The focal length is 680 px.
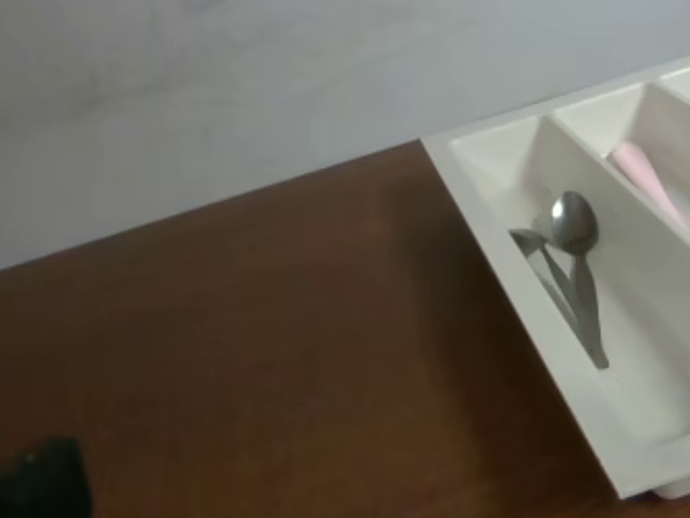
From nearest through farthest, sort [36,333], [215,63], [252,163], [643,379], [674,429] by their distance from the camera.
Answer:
[674,429]
[643,379]
[36,333]
[215,63]
[252,163]

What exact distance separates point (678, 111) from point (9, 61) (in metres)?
0.519

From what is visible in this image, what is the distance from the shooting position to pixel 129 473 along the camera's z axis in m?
0.374

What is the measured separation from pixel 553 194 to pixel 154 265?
323 mm

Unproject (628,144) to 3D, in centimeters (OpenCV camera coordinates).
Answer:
(21.1, -8.5, 47.9)

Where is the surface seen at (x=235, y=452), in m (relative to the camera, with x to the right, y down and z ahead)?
(-0.055, 0.100, 0.362)

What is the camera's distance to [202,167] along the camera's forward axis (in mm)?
625

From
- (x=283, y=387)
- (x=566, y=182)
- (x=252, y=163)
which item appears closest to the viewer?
(x=283, y=387)

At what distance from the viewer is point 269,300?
1.560 ft

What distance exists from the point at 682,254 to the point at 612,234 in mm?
75

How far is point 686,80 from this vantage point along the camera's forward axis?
18.51 inches

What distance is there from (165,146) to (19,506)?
1.822 feet

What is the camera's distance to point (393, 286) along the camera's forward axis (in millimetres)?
444

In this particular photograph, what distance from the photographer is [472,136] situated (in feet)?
1.591

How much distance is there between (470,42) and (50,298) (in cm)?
41.7

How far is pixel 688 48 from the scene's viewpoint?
61.4 cm

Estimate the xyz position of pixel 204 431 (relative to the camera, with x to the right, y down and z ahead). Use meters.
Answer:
(-0.075, 0.094, 0.384)

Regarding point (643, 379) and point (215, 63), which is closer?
point (643, 379)

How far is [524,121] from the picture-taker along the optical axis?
480 mm

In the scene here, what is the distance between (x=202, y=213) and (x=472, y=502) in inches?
16.25

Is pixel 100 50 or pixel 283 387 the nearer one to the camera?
pixel 283 387

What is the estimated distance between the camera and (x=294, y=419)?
36.9cm
